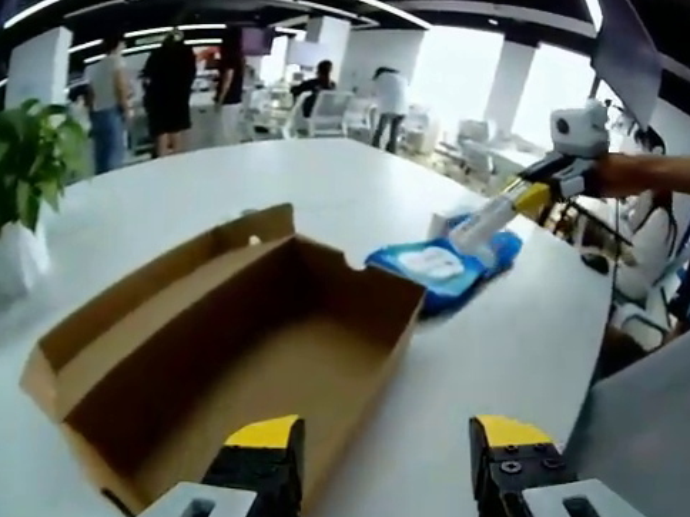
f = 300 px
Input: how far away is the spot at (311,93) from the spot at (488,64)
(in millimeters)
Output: 3389
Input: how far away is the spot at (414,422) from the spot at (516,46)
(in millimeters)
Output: 5656
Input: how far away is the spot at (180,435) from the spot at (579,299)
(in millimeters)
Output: 650
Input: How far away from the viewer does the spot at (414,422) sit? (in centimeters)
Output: 24.2
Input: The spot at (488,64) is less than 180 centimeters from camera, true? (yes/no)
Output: No
